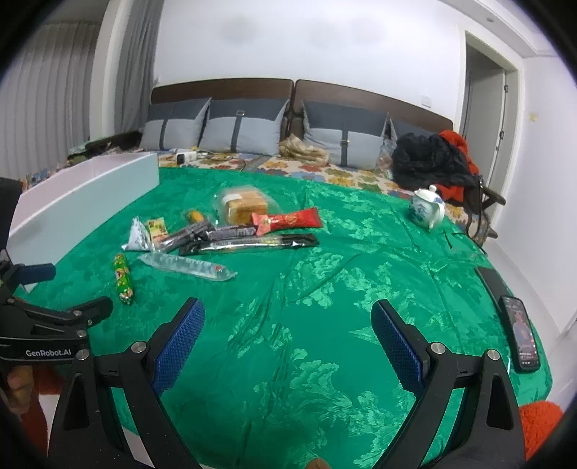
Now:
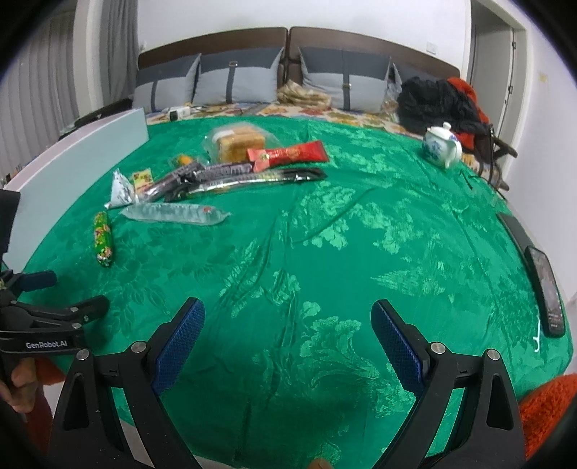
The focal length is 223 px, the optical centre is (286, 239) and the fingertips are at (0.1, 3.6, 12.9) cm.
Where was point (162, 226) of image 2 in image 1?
[177, 276]
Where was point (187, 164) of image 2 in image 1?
[199, 221]
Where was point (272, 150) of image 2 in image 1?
[274, 216]
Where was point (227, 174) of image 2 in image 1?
[234, 236]
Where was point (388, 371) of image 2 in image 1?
[359, 402]
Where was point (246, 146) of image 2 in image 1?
[251, 210]
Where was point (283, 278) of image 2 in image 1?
[279, 330]
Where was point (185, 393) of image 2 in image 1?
[198, 412]
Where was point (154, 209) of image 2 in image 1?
[171, 261]
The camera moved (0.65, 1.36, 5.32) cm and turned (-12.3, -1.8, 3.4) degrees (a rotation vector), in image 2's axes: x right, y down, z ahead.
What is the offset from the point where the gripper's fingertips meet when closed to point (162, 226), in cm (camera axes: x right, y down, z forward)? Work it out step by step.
In image 1: (177, 276)
Lens distortion: too large to triangulate
Estimated depth ≈ 22.6 cm
Right of the camera ≈ -14.1 cm
Down from the camera ≈ -1.5 cm
Offset = (right, down, depth) - fingertips = (-14.1, -1.5, 22.6) - (0.1, 3.6, 12.9) = (-14.2, -5.1, 9.7) cm
Between the fingers? no
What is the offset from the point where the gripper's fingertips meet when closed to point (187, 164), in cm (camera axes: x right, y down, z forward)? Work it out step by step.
In image 1: (199, 221)
Lens distortion: too large to triangulate
Estimated depth ≈ 28.4 cm
Right of the camera ≈ -14.1 cm
Down from the camera ≈ -10.7 cm
Offset = (right, down, depth) - fingertips = (-14.1, -10.7, 28.4) - (0.1, 3.6, 12.9) = (-14.2, -14.3, 15.5) cm
Between the fingers? no
